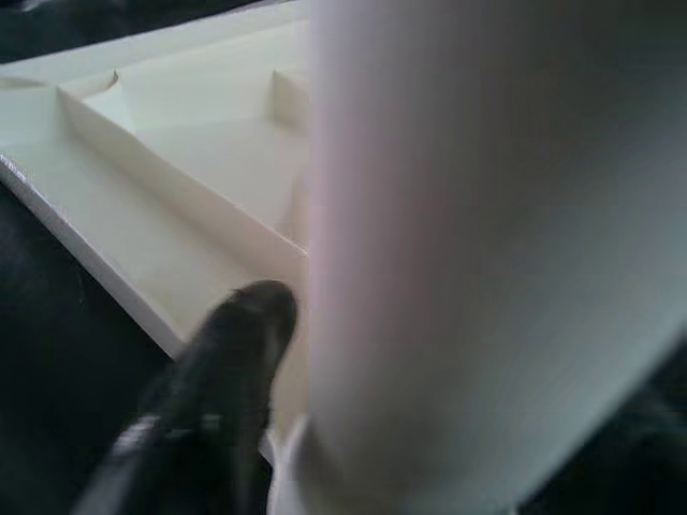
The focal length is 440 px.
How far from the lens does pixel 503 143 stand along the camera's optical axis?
72 millimetres

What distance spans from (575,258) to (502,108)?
2.9cm

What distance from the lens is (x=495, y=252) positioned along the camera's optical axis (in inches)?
3.04

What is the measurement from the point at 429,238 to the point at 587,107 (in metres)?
0.035

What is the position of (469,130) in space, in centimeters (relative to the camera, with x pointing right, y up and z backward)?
(2.2, 2.2, -7.6)

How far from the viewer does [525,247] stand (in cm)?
7.6

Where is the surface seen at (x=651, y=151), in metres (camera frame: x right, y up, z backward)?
(0.044, 0.015, -0.063)

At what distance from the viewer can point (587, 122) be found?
6.6cm

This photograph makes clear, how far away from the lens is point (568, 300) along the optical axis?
79mm

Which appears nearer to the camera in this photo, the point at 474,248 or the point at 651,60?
the point at 651,60

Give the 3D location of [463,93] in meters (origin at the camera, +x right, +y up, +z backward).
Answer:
(0.019, 0.025, -0.068)

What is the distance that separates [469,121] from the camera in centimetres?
7.5

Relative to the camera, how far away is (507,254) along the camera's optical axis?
77 mm

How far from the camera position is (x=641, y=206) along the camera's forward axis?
0.231 feet

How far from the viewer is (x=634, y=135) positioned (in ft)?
0.209

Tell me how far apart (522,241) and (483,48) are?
0.033 metres

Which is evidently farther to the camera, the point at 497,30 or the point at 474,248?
the point at 474,248
